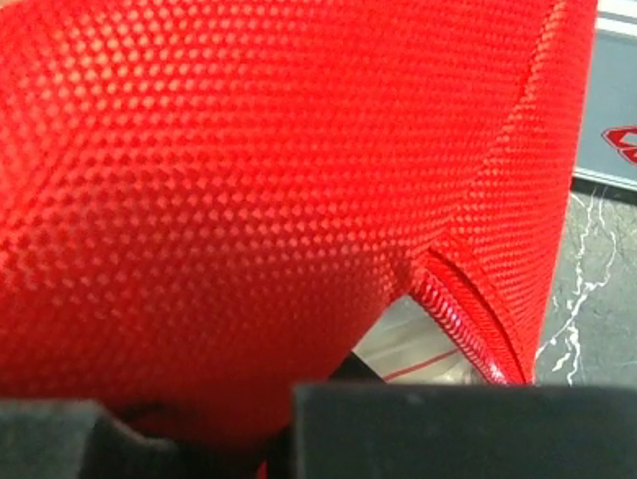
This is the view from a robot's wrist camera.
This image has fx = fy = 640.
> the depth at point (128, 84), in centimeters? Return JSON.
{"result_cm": 6.2}
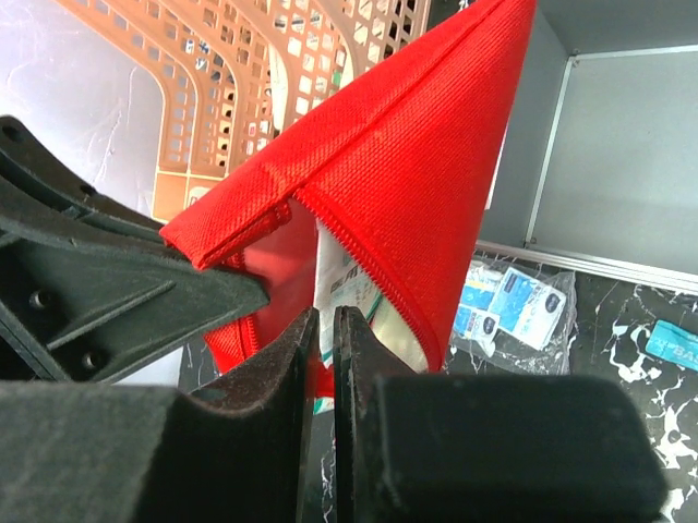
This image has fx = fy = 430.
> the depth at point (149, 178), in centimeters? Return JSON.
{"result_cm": 61.2}
